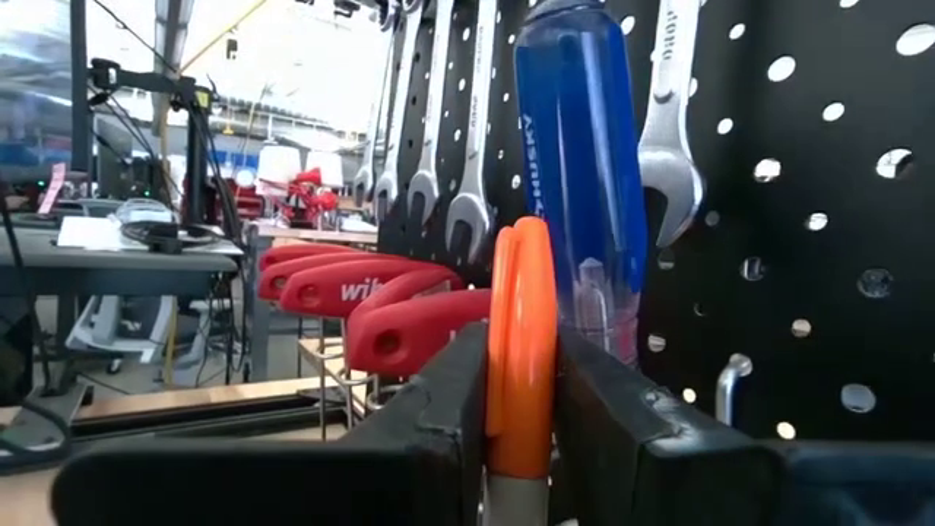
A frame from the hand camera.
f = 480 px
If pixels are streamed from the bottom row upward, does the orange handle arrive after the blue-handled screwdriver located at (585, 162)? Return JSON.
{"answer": "no"}
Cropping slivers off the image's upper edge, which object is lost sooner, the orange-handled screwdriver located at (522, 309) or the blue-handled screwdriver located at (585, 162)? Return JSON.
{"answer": "the blue-handled screwdriver"}
